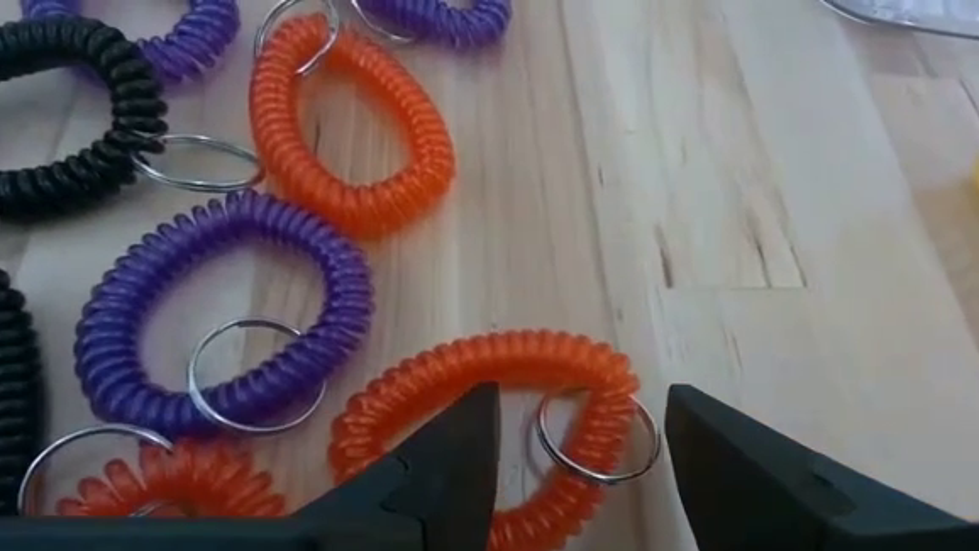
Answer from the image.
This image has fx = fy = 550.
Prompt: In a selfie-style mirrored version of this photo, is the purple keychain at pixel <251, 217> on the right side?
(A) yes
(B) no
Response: A

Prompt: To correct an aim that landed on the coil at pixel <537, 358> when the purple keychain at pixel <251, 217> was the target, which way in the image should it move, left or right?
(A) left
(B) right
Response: A

